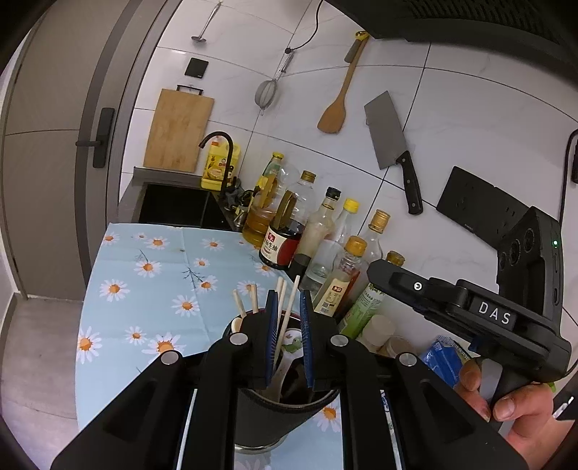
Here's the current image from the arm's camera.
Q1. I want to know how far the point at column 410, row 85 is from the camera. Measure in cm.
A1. Approximately 35.1 centimetres.

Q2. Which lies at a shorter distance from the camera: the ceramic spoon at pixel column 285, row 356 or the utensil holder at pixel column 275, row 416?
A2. The utensil holder is in front.

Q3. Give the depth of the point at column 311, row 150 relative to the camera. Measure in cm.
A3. Estimated at 62.1 centimetres.

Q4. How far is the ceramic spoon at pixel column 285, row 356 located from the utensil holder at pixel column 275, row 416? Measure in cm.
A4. 8.3 centimetres or so.

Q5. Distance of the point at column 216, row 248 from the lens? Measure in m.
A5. It's roughly 0.567 metres from the lens.

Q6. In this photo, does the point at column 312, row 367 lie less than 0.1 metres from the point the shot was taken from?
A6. yes

